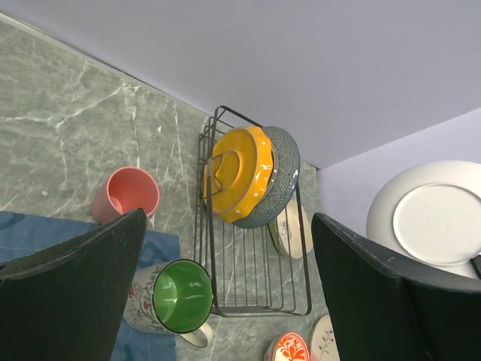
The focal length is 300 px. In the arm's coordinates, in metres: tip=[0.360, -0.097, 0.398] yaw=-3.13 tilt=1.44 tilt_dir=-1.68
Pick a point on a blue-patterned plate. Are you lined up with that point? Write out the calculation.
Blue-patterned plate: at (279, 192)
Spot straight below the gripper: (41, 294)
Gap right in the picture ≈ 0.276 m
Gap up in the picture ≈ 0.184 m
Picture right, in the arm's axes = (cos(yaw), sin(yaw)) = (cos(-3.13), sin(-3.13)) = (-1.000, -0.012)
Picture up, in the arm's axes = (-sin(yaw), cos(yaw)) = (0.012, -1.000)
Move = gap right × picture right + gap up × picture up = 0.276 × (-1.000, -0.012) + 0.184 × (0.012, -1.000) = (-0.274, -0.187) m
New position = tip + move = (0.360, -0.097) + (-0.274, -0.187) = (0.086, -0.284) m
Length of the move = √((-0.274)² + (-0.187)²) = 0.332 m
Lined up (within 0.02 m)? 0.332 ≥ 0.02, so no
